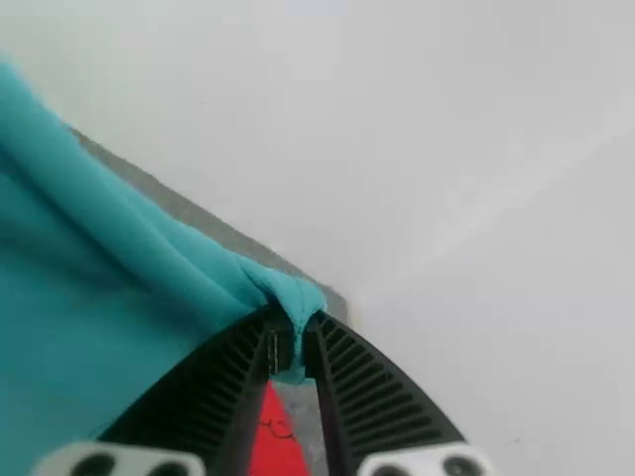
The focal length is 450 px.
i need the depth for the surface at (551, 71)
around 532 mm
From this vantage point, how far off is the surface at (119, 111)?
around 538 mm
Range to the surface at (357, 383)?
around 97 mm
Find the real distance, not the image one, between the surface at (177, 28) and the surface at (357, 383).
around 490 mm
